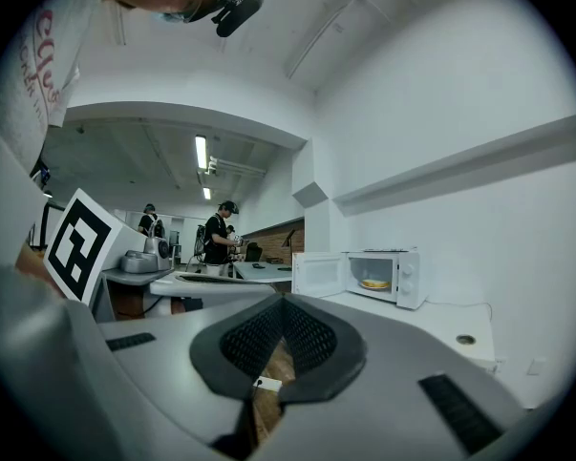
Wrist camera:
**please estimate depth for the spot at <295, 162>
[a] 3.44 m
[b] 0.73 m
[c] 1.58 m
[d] 0.34 m**
c

**Need the farther of the spot at <339, 145> and the spot at <261, 179> from the camera.
[a] the spot at <261, 179>
[b] the spot at <339, 145>**
a

**Range to the spot at <396, 309>?
[a] 0.52 m
[b] 0.80 m
[c] 0.33 m
[d] 1.24 m**
a

**Please tell me the depth of the spot at <350, 163> as seen from the camera.
[a] 0.55 m
[b] 2.19 m
[c] 1.10 m**
c

**Need to know how much deeper the spot at <180, 238> is than the spot at <192, 116>.
[a] 0.88 m
[b] 4.11 m
[c] 1.90 m
[d] 8.90 m**
b

